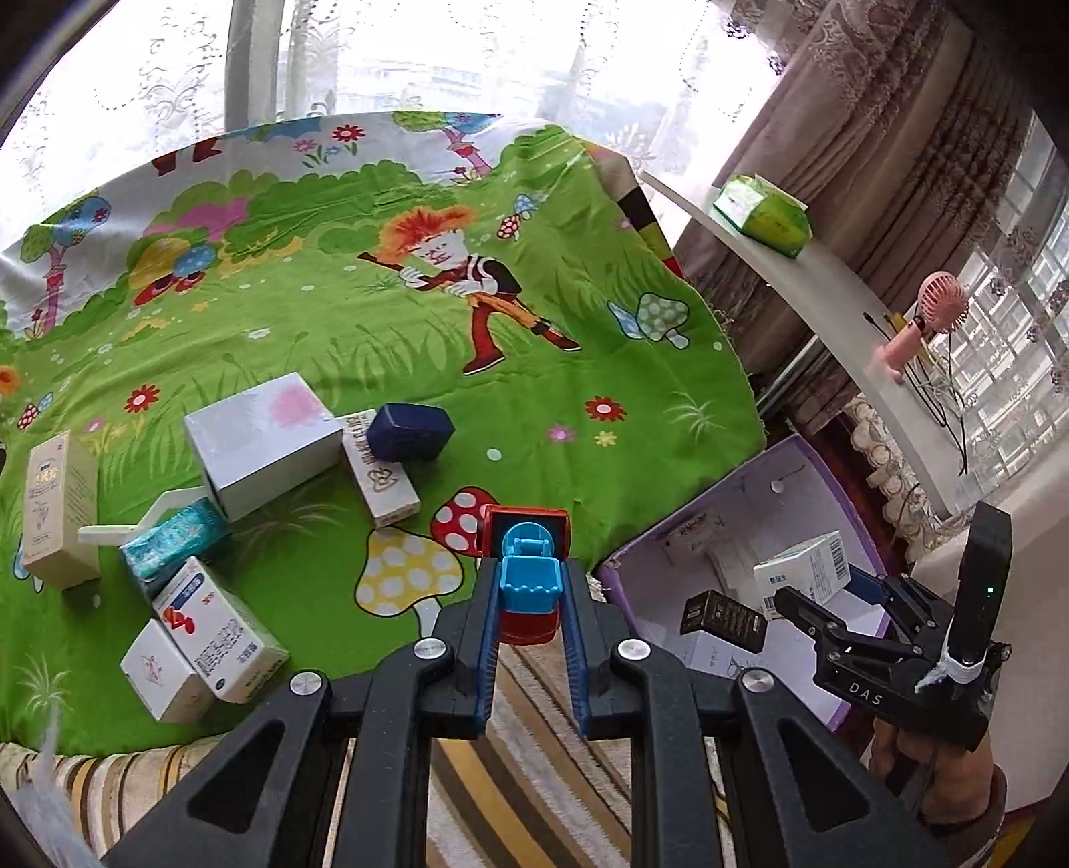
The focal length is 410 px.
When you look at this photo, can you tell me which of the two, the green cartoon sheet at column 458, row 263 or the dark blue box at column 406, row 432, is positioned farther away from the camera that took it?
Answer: the green cartoon sheet
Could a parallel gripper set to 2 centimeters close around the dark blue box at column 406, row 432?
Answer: no
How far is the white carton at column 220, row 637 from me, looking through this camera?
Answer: 14.6 centimeters
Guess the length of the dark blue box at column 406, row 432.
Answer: 5.3 centimeters
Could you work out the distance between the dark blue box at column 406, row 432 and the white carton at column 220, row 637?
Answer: 15.7 centimeters
